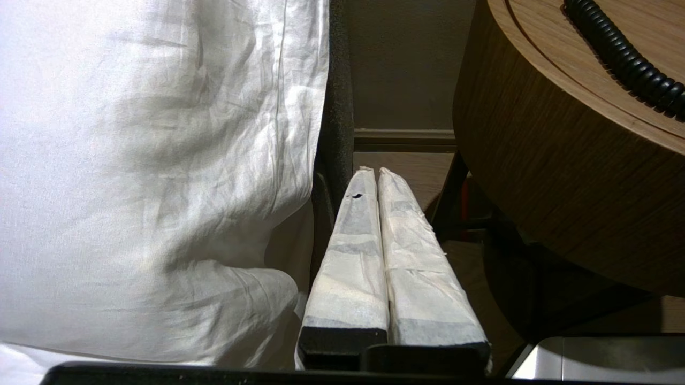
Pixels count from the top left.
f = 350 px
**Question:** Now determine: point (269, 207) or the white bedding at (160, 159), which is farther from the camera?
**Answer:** Point (269, 207), it's more distant.

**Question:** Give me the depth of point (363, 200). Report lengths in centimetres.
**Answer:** 11.4 centimetres from the camera.

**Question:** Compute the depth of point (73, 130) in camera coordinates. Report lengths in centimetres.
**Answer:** The camera is 15.5 centimetres from point (73, 130).

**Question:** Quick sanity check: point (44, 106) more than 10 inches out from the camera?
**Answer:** no

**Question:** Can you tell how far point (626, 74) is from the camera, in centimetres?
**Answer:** Close to 22.6 centimetres.

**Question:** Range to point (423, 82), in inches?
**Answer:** It's about 29.7 inches away.

